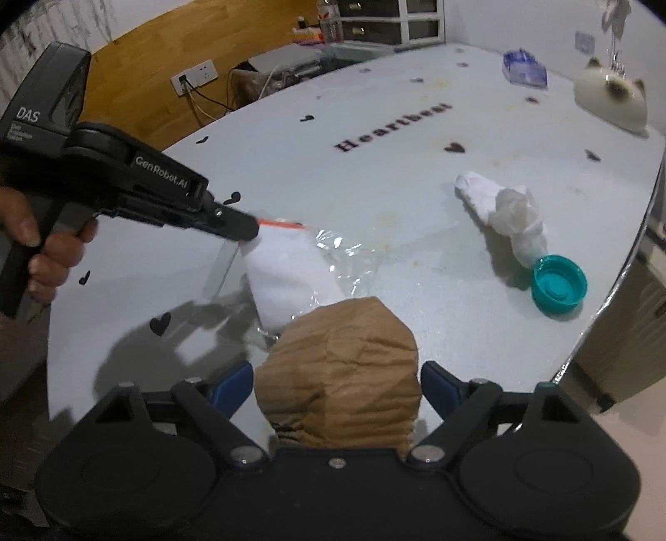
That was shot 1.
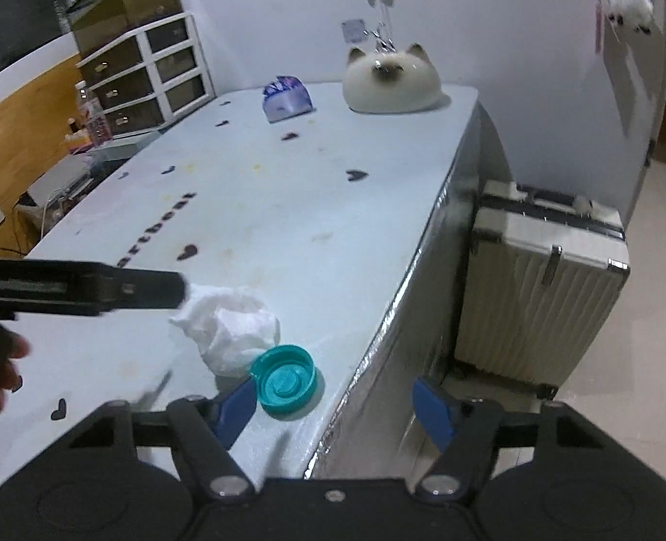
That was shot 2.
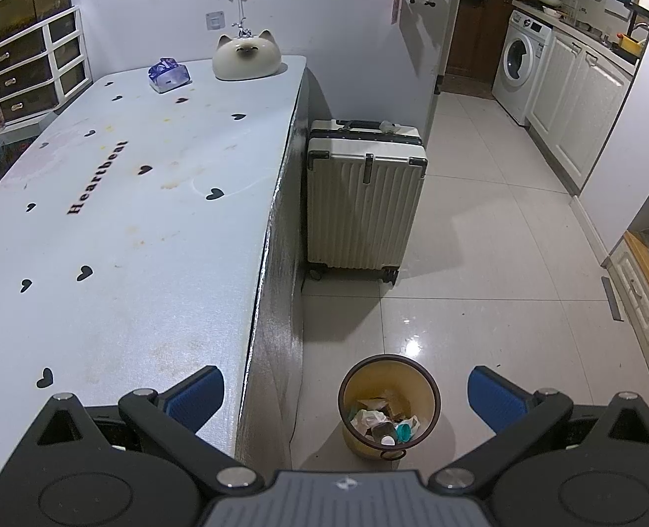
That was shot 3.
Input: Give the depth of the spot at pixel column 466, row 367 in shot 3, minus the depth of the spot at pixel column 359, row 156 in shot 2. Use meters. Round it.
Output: 0.67m
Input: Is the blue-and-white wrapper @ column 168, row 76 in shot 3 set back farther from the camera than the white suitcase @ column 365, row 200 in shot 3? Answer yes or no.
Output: no
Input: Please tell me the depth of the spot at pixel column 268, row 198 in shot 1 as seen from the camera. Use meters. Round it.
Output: about 0.34m
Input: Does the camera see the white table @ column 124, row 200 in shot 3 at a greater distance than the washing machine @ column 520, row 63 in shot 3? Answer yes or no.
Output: no
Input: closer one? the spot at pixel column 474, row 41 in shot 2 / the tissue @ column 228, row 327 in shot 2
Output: the tissue @ column 228, row 327 in shot 2
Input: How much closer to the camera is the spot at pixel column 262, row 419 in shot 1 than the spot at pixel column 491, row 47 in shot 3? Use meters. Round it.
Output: 2.37m
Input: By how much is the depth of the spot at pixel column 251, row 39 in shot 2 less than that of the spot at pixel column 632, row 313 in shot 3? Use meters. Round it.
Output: 0.44m
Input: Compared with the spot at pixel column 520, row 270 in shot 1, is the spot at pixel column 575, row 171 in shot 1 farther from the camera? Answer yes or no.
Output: yes
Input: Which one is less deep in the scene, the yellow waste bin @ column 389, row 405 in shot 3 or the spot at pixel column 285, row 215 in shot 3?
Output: the spot at pixel column 285, row 215 in shot 3
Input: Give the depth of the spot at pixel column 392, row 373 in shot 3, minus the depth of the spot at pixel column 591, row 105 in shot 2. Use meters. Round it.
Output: 0.39m
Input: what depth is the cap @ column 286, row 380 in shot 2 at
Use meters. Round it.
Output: about 0.25m
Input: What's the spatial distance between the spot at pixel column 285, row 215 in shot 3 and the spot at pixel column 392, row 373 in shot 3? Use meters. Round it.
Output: about 0.53m
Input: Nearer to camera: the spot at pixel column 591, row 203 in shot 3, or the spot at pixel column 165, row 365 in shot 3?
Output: the spot at pixel column 165, row 365 in shot 3
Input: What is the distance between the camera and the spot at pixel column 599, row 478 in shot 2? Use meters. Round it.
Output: about 0.04m
